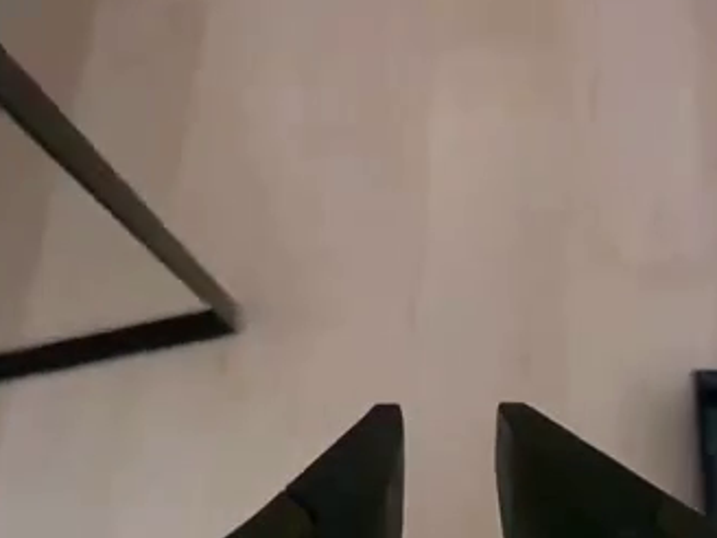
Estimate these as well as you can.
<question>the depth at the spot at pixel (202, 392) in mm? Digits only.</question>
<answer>237</answer>
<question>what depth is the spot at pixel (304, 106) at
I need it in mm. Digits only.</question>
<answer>271</answer>
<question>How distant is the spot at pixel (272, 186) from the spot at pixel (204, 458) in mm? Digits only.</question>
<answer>99</answer>
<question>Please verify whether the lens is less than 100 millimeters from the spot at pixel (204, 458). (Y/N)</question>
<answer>N</answer>
